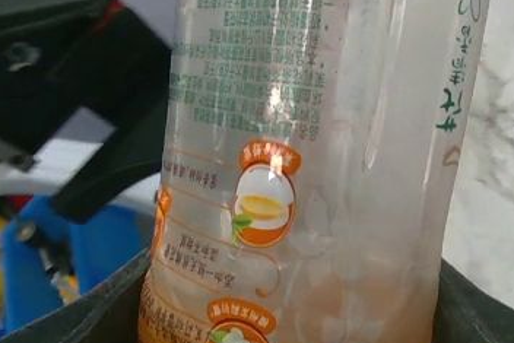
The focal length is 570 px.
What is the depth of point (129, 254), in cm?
73.4
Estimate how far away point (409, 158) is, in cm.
9.5
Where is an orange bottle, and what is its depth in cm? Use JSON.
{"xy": [314, 120], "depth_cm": 9.0}
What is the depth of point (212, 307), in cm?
9.5
